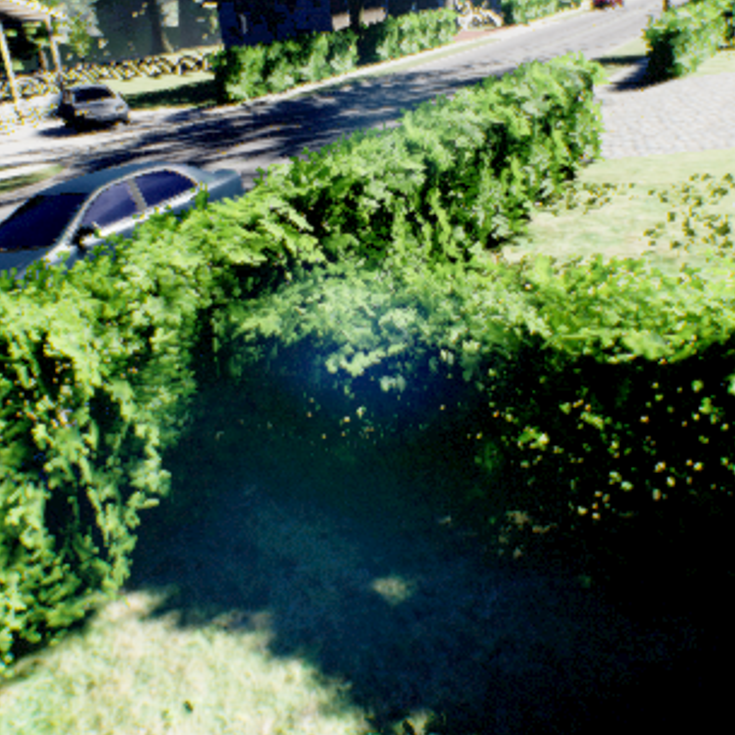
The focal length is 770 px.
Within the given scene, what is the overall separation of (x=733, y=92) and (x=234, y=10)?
45359 millimetres

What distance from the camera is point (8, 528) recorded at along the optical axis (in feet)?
15.4

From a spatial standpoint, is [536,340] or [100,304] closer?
[536,340]

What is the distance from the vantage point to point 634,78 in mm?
22507

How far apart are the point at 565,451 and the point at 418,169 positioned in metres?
4.23

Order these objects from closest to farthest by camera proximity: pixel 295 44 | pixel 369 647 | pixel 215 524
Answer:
pixel 369 647 → pixel 215 524 → pixel 295 44

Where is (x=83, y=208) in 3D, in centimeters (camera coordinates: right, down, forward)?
(-360, -206, 961)

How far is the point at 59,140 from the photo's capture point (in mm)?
26904

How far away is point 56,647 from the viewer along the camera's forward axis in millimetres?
5222

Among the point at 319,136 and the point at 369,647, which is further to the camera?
the point at 319,136

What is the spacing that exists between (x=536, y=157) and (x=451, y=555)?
7497mm

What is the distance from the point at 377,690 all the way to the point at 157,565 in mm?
1930

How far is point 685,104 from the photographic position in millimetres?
17302

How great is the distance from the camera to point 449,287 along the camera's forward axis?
5207mm

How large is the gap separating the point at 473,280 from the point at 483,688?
8.48ft

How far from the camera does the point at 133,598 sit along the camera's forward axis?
5.49 metres

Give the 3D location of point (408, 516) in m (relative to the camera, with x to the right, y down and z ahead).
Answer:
(0.28, 0.94, 5.52)

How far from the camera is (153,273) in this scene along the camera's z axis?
508 cm

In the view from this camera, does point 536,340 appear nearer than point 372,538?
Yes

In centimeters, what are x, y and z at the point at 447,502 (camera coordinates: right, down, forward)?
(53, 84, 543)

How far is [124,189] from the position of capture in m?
10.1

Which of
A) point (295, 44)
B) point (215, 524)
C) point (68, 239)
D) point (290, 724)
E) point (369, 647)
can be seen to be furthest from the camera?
point (295, 44)

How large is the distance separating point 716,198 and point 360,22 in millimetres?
33751
